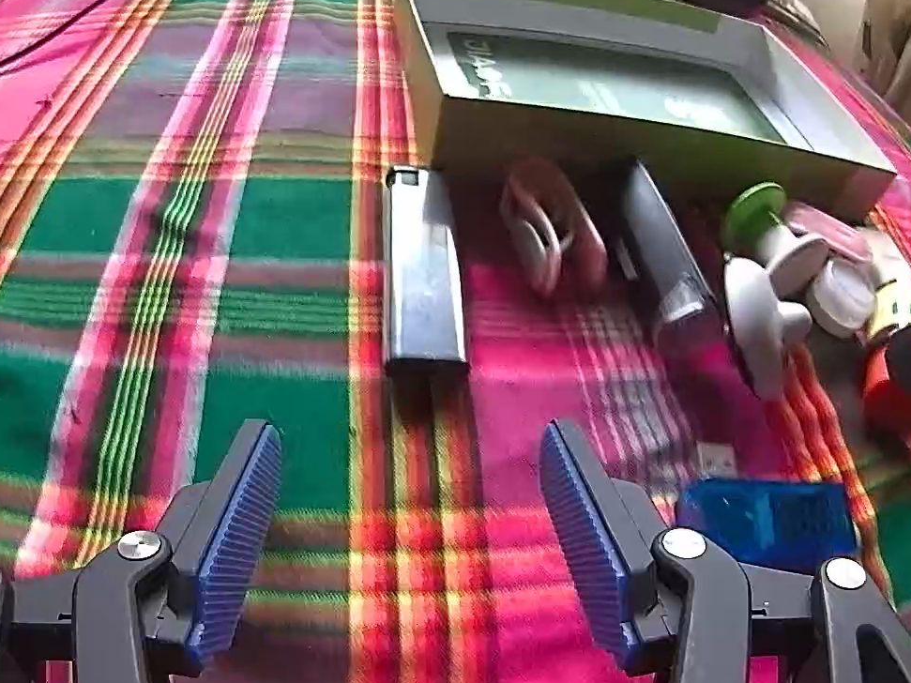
Query: How wide does the grey bar measure in meters? Digits only.
Result: 0.021
Query: Tell me which of the dark remote and the blue case is more distant from the lens.
Result: dark remote
Query: The grey bar is how far from the camera in meters? Digits only.
Result: 0.160
Query: Please determine how far apart the blue case near [766, 522] and the dark remote near [662, 244] are. [meters] Digits only.
Result: 0.085
